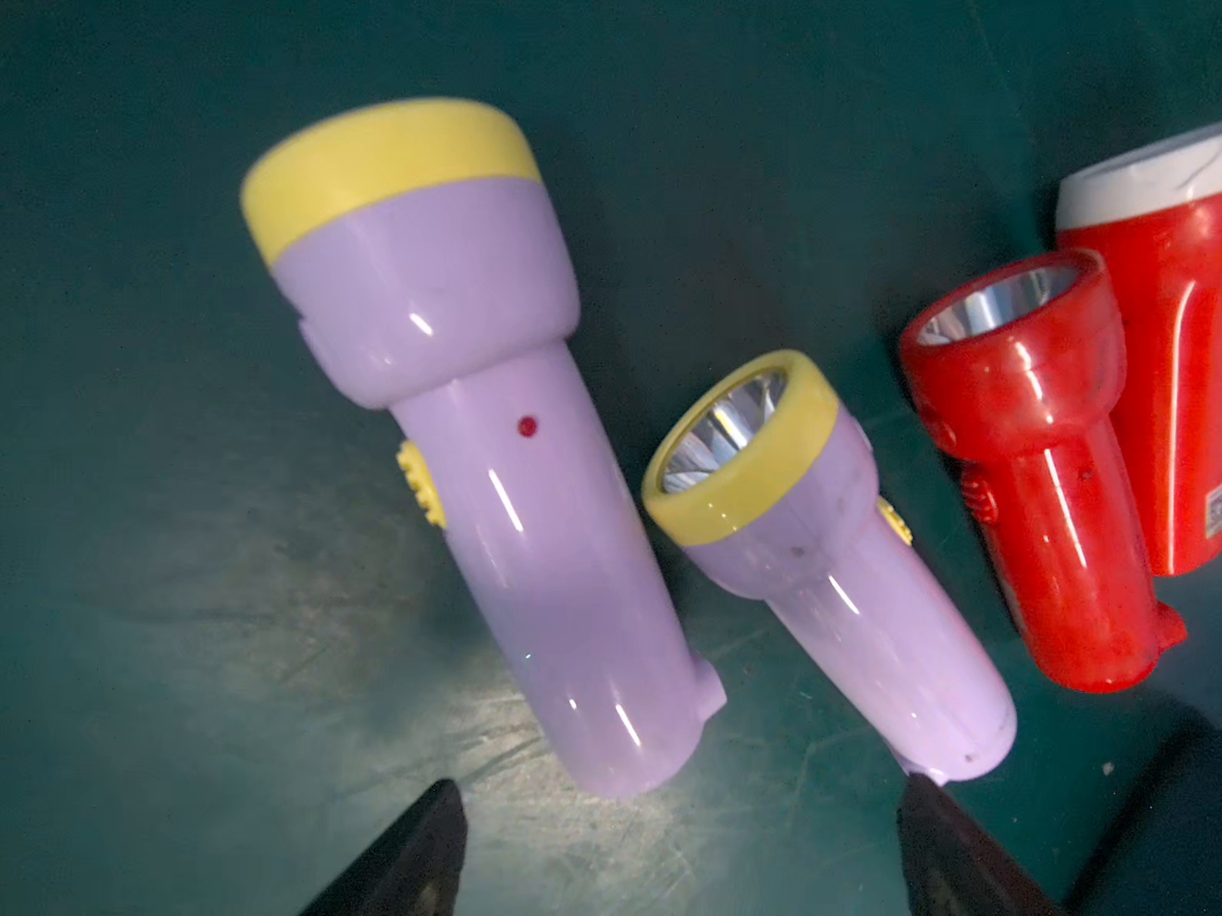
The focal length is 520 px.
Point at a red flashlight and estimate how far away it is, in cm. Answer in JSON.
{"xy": [1010, 352], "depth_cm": 10.8}
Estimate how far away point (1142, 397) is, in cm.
14.0
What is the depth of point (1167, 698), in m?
0.210
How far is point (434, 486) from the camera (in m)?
0.088
